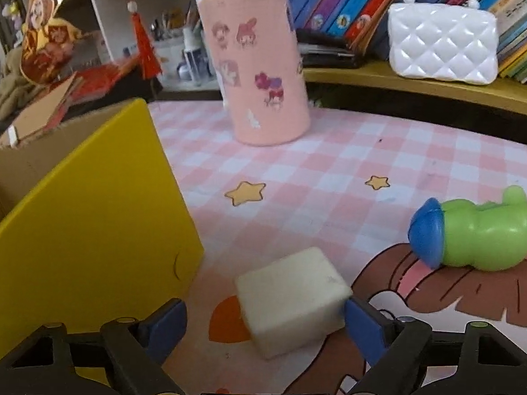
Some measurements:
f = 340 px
> Pulling a blind down over this picture from the top, which disappears first: the cream foam cube at (293, 299) or the blue cap at (427, 233)?
The blue cap
> If the blue cap at (427, 233) were dragged vertically to the bottom of the photo, would the bottom-left quarter contain it?
No
> Filling the blank in 'the cream foam cube at (293, 299) is to the ___ of the blue cap at (427, 233)', which word makes it false, left or right?
Right
> A tally swapped the sizes of the two items. Which item, the pink cylinder container at (254, 66) or the cream foam cube at (293, 299), did it record as the small one?
The pink cylinder container
